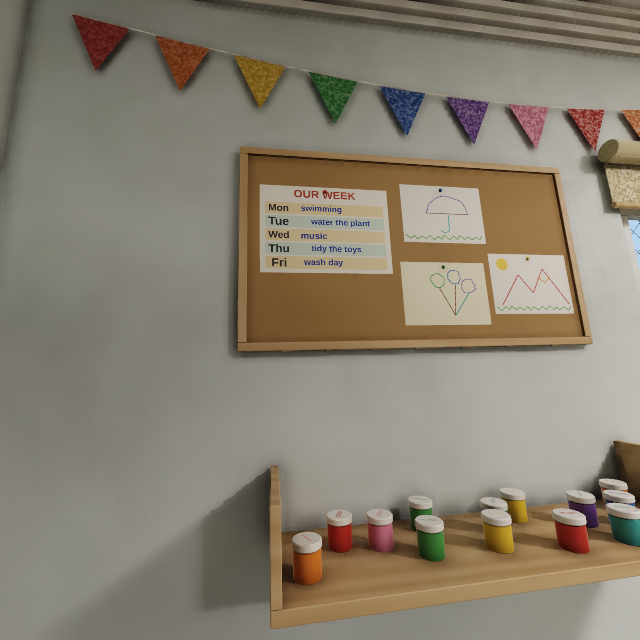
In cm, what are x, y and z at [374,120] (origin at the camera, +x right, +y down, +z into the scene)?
(14.0, -51.1, 83.1)

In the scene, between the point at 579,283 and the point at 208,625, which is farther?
the point at 579,283

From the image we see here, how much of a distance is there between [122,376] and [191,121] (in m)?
0.593

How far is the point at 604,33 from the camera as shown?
3.184 ft

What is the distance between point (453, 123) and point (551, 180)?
0.301m

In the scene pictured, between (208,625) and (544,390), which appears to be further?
(544,390)

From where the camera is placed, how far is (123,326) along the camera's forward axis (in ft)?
2.131

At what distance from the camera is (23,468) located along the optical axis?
0.580 meters

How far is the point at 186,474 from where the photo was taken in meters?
0.615

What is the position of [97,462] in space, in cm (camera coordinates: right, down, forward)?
(-41.0, 26.3, 59.8)

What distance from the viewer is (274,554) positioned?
415 mm

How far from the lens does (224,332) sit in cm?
67.5

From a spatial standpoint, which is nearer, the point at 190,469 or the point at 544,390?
the point at 190,469

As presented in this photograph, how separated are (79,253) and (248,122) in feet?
1.574

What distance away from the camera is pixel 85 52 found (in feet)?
2.471

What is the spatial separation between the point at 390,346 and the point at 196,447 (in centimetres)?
44.1

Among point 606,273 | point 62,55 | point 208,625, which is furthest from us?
point 606,273

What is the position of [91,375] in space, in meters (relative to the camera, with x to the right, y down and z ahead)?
(-0.440, 0.107, 0.624)

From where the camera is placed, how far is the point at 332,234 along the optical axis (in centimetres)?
74.1

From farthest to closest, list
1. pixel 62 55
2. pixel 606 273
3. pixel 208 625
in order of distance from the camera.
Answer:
pixel 606 273
pixel 62 55
pixel 208 625

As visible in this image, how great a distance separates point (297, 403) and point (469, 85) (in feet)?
3.182

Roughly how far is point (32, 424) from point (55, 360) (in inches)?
4.68

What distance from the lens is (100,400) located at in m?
0.618
